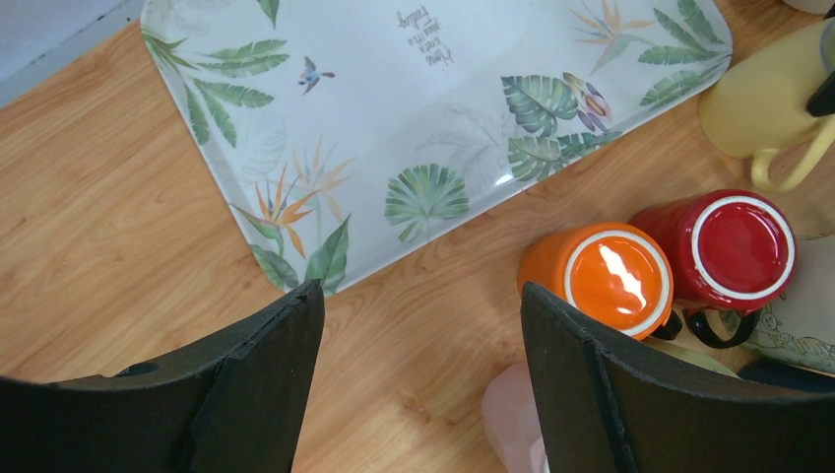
If I'm looking into the lens and want the yellow mug seen at (x=755, y=118) moved next to the orange mug seen at (x=599, y=263), do I move it to my right or left?
Right.

Knock the yellow mug seen at (x=755, y=118) into the orange mug seen at (x=599, y=263): which way does the orange mug seen at (x=599, y=263) go on camera, left or right?
Left.

